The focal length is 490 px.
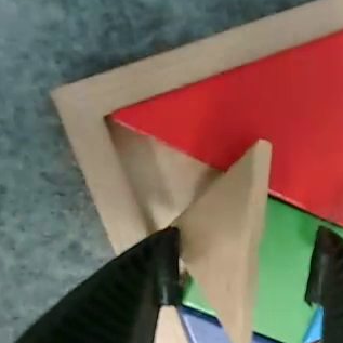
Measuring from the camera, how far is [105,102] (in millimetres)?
124

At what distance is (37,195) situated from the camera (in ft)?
0.45

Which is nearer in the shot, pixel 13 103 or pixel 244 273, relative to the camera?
pixel 244 273

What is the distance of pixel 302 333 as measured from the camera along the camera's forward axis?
0.13m

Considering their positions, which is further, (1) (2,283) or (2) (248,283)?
(1) (2,283)

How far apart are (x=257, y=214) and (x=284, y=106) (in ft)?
0.10

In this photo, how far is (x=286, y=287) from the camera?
0.13 metres

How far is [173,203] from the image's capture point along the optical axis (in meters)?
0.14

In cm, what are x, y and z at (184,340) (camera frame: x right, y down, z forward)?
(0.4, 4.6, 13.6)

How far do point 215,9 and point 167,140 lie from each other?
38 mm

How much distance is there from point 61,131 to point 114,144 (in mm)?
16

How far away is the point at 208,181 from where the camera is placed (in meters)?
0.13

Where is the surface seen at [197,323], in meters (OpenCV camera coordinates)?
(0.007, 0.041, 0.133)

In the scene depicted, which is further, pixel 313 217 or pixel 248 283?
pixel 313 217

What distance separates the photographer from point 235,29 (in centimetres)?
12.0

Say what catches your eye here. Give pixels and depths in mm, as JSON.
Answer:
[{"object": "square wooden tray", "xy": [82, 158], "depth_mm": 127}]

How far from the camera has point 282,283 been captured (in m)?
0.13

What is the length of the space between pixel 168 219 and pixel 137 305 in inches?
1.54
